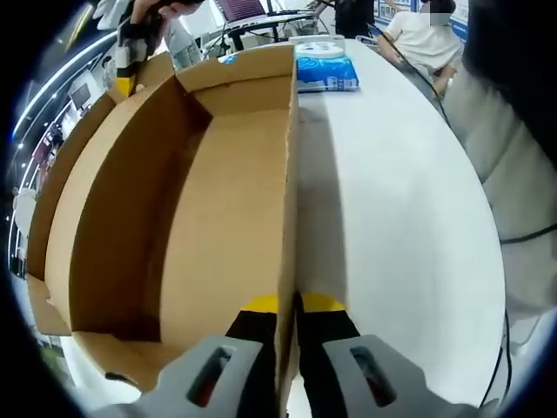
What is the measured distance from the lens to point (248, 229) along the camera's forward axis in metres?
0.145

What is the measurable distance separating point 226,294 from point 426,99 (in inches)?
15.51

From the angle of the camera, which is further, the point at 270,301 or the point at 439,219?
the point at 439,219

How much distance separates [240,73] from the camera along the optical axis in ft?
0.523

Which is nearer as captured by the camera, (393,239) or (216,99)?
(393,239)

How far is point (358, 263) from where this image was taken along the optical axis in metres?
0.125

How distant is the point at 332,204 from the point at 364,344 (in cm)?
11.2

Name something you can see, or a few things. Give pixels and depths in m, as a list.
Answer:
- white tabletop (392, 200): 0.141 m

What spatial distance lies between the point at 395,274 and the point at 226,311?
0.130 metres

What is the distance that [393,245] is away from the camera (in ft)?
0.411

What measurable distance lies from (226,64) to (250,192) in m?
0.152

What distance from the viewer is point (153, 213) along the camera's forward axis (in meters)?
0.152

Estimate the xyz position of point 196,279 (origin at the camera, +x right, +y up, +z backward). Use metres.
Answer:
(-0.077, -0.055, -0.131)

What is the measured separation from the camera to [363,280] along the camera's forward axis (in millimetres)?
119

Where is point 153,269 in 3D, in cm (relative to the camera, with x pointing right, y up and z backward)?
(-13.2, -5.6, -13.6)

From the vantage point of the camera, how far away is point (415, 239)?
123mm

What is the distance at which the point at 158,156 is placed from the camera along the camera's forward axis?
15.8 cm
